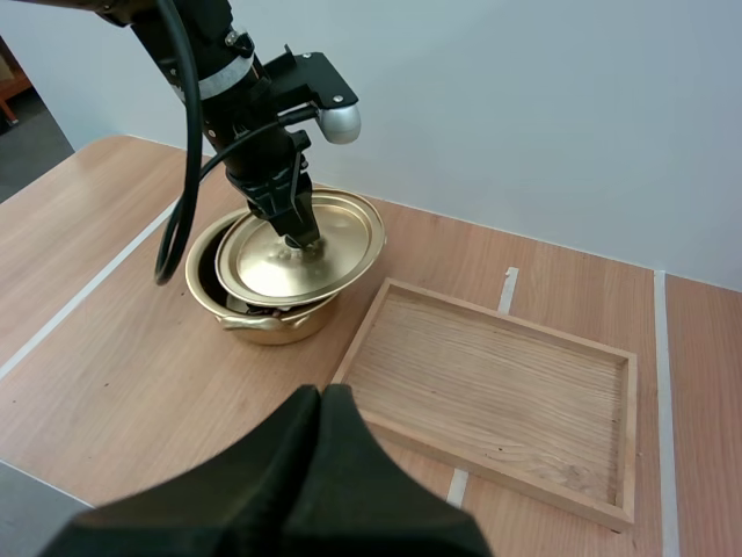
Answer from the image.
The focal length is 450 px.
Along its longest axis, the shallow wooden tray measures ten inches.
